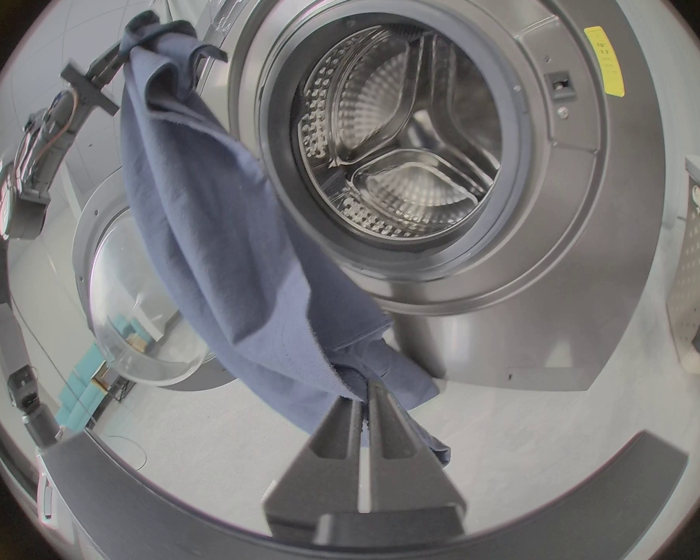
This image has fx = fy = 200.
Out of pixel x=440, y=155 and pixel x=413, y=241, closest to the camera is pixel x=413, y=241.
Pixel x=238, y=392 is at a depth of 69.3 cm.
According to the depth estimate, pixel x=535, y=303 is 17.6 cm from the camera.
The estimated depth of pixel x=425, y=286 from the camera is 25.7 cm.
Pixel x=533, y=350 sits 21.4 cm from the camera.
